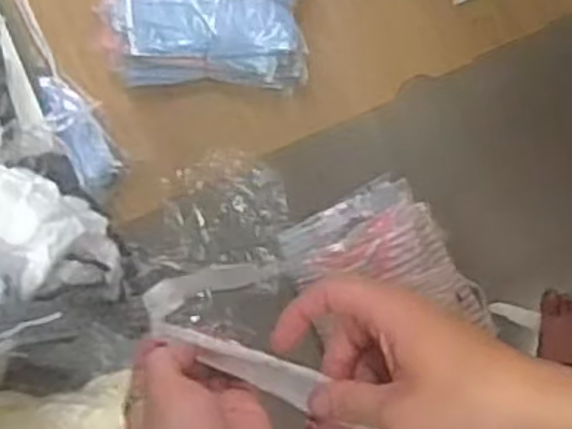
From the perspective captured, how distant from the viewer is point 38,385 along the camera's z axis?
4.182 ft

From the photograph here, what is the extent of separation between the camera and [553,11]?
1.45 metres

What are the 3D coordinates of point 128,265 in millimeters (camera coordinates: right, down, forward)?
(-227, 78, 1374)

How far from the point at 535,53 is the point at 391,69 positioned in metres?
0.27

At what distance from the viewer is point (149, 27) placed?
145.7 centimetres

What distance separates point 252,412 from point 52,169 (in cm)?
92.0

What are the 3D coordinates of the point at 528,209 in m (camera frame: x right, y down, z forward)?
(0.477, -0.009, 1.543)

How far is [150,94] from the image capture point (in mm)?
1602

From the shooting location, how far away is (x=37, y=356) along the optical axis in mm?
1270

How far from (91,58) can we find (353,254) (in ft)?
2.08

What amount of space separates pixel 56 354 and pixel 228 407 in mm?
829

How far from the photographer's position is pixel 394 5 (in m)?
1.53

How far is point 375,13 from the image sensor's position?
1.54m

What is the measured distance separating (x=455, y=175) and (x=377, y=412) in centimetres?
120.2

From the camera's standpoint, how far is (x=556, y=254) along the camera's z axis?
5.042 ft

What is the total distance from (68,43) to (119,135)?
21.3cm

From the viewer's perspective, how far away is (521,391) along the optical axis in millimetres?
370

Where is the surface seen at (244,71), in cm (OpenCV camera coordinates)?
(-5.8, -24.6, 145.6)
